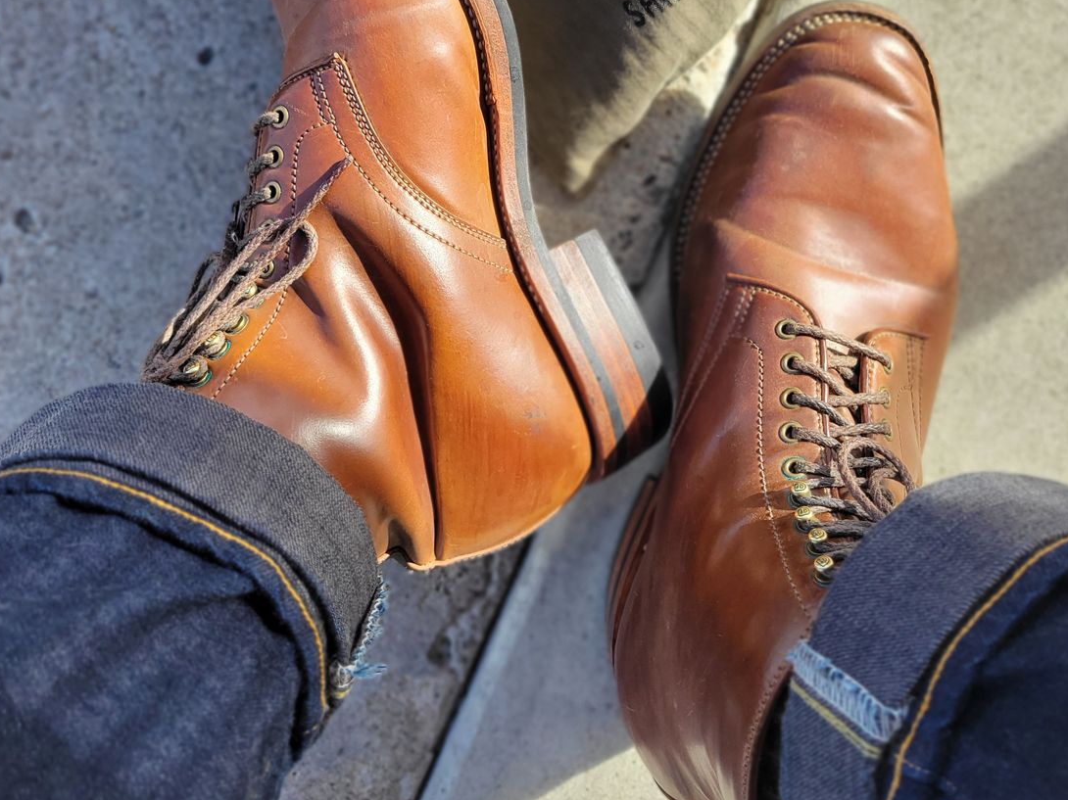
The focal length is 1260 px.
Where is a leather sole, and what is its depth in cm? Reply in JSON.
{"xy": [549, 275], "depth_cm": 42.5}
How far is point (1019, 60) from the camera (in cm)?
50.2
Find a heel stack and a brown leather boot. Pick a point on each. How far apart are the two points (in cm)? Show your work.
Heel stack: pixel (614, 353), depth ≈ 43.1 cm
Brown leather boot: pixel (782, 392), depth ≈ 42.9 cm
Gap in the image plane ≈ 5.8 cm
Depth gap = 43.1 - 42.9 = 0.2 cm
Total distance = sqrt(gap in the image plane^2 + depth gap^2) = sqrt(5.8^2 + 0.2^2) = 5.8 cm
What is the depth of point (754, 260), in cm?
45.4
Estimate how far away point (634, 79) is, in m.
0.43
